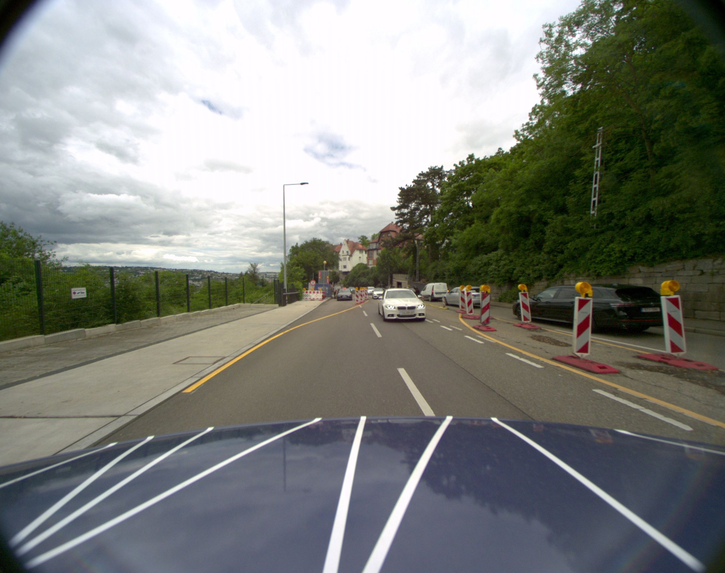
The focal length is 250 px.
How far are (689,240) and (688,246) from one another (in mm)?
265

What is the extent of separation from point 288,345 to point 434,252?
4125cm

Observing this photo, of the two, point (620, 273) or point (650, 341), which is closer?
point (650, 341)

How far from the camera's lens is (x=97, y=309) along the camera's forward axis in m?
8.52

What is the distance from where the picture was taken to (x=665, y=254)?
9.38 metres

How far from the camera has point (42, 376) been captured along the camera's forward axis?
4.78 meters

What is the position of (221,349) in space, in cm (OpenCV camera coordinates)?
(-388, 164, 691)

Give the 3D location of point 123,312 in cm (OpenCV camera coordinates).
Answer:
(-882, 84, 936)

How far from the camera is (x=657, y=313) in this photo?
659 centimetres

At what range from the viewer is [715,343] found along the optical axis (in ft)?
21.5

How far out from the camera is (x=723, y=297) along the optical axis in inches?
309

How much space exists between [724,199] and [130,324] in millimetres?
20007

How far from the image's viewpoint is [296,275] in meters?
32.4

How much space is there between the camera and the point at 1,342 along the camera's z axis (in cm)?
619

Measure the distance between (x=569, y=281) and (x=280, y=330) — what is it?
1474 centimetres

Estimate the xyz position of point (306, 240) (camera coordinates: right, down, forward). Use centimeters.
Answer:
(-1340, -1126, 5895)

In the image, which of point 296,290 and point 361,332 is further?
point 296,290

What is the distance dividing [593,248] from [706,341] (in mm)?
5663

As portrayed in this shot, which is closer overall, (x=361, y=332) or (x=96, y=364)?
(x=96, y=364)

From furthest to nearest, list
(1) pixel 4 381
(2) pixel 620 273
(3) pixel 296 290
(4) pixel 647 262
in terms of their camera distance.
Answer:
(3) pixel 296 290
(2) pixel 620 273
(4) pixel 647 262
(1) pixel 4 381

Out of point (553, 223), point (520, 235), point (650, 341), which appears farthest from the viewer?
point (520, 235)

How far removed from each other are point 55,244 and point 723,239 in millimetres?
29089

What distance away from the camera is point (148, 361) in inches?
229
